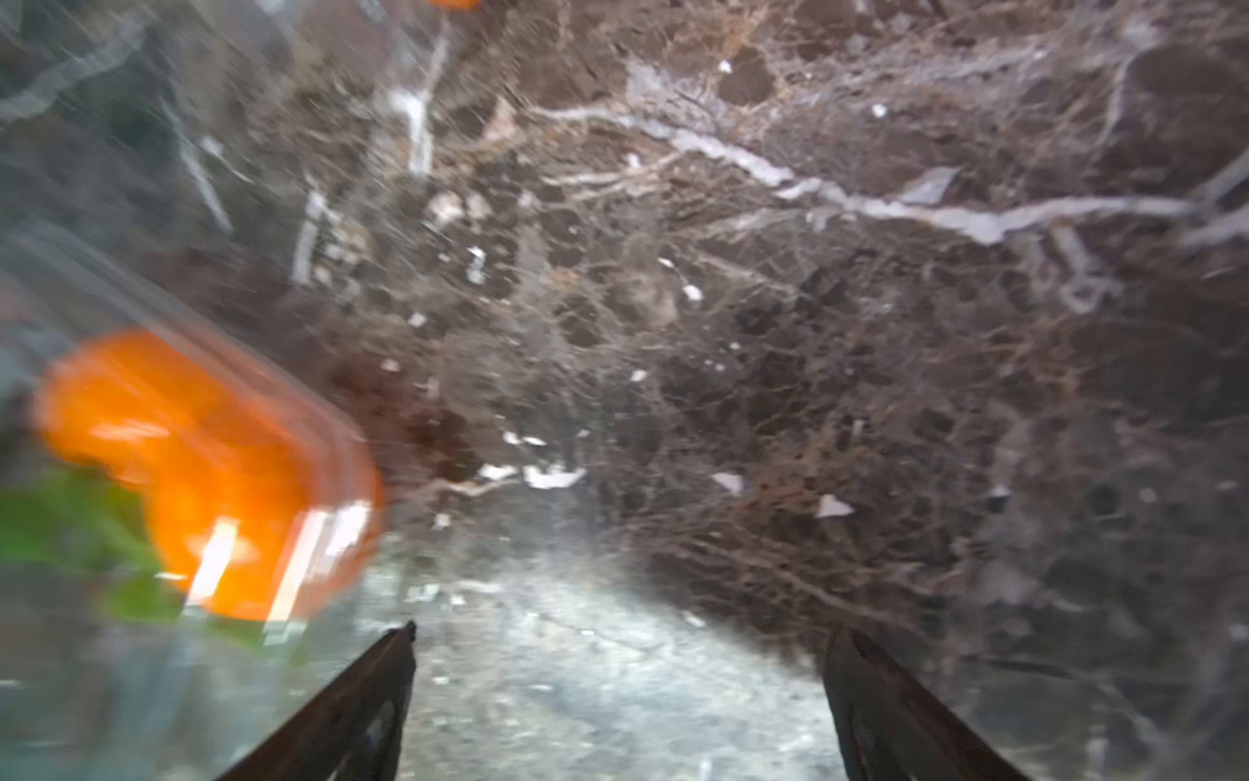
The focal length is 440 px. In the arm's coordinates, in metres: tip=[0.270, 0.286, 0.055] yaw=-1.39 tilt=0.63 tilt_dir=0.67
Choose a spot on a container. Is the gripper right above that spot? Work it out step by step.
Container: pixel (192, 486)
Where the gripper would land: (665, 590)
Offset right in the image: about -0.130 m
Offset up in the image: about 0.030 m
Image right, in the arm's axes = (cos(yaw), sin(yaw)) = (cos(-1.39), sin(-1.39)) = (0.180, -0.984)
Image up, in the arm's axes = (-sin(yaw), cos(yaw)) = (0.984, 0.180)
Move = offset right * image right + offset up * image up = -0.130 * (0.180, -0.984) + 0.030 * (0.984, 0.180) = (0.006, 0.133) m
Goal = tip + move = (0.270, 0.286) + (0.006, 0.133) = (0.276, 0.419) m
Length of the move = sqrt(0.006^2 + 0.133^2) = 0.133 m
Lined up (within 0.02 m)? 0.133 >= 0.02, so no
